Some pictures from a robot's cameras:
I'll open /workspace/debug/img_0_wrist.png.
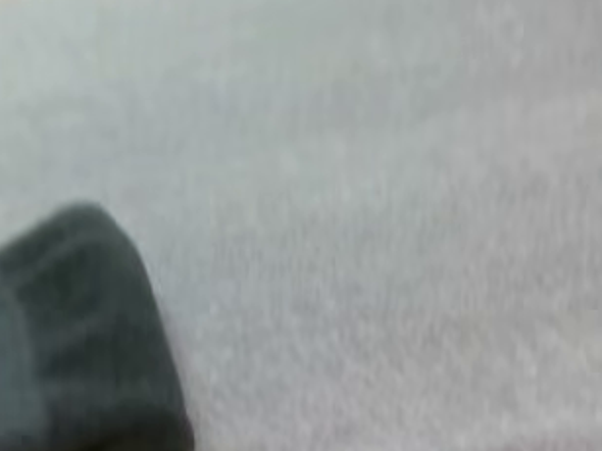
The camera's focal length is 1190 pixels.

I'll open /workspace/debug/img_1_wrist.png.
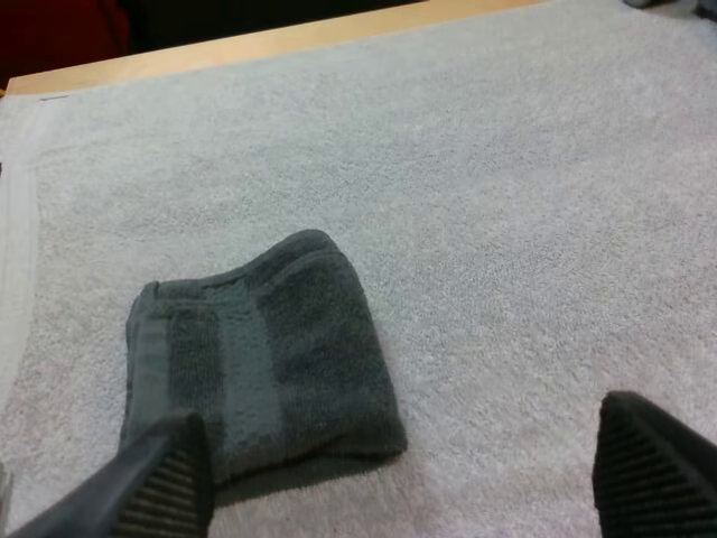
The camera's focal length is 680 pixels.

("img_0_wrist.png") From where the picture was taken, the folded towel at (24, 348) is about 53.7 cm away.
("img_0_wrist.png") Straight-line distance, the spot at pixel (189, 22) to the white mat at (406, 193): 21.8 cm.
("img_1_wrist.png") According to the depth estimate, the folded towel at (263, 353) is 37.4 cm from the camera.
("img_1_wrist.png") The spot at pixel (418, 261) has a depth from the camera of 44.5 cm.
